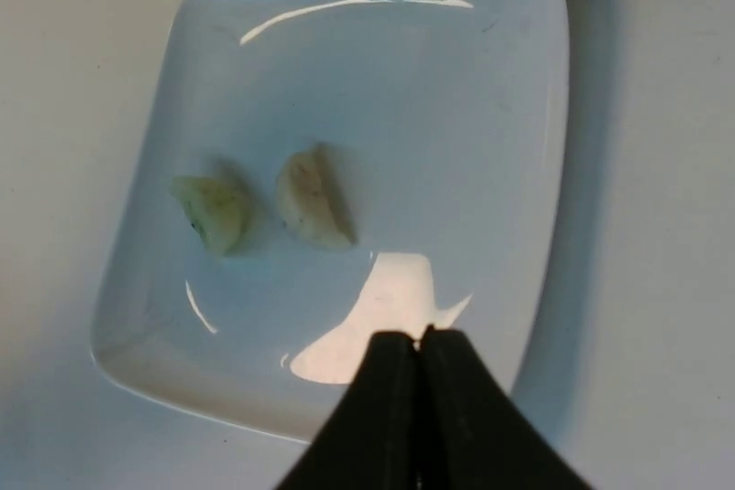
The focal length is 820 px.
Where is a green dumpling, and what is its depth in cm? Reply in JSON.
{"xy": [212, 212], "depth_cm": 41.1}
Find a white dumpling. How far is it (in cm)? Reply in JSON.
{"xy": [311, 198], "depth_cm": 39.2}
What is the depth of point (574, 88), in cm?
36.8
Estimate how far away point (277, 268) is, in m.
0.410
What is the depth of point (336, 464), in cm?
8.0
